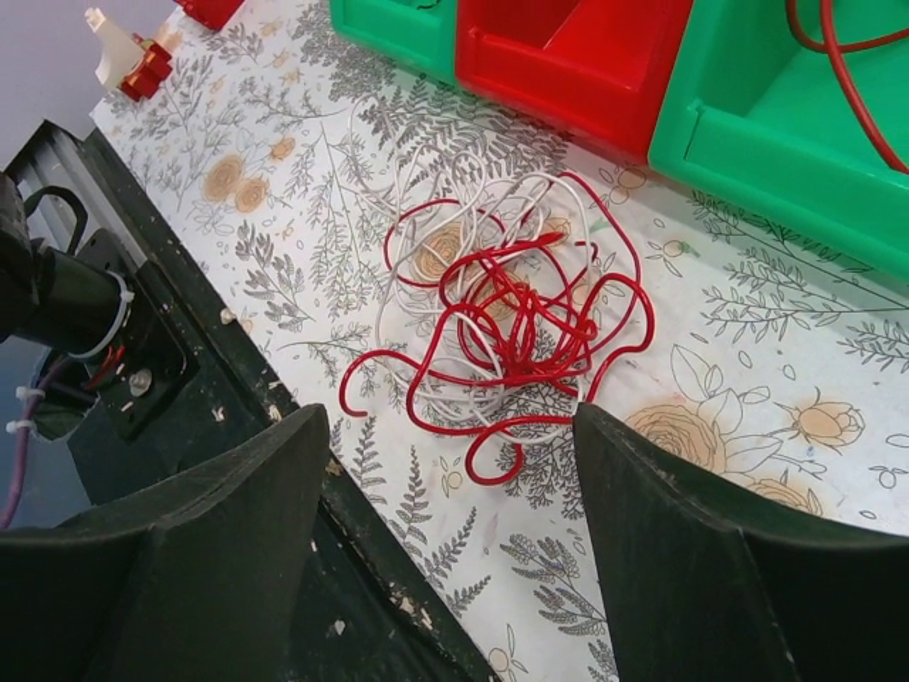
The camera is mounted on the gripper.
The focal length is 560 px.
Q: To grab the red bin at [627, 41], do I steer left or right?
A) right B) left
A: A
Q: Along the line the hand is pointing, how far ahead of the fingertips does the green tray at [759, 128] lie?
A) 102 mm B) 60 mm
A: A
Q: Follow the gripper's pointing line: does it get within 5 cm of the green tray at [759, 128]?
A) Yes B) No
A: B
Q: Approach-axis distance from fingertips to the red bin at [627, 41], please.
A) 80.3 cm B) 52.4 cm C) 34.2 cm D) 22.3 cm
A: D
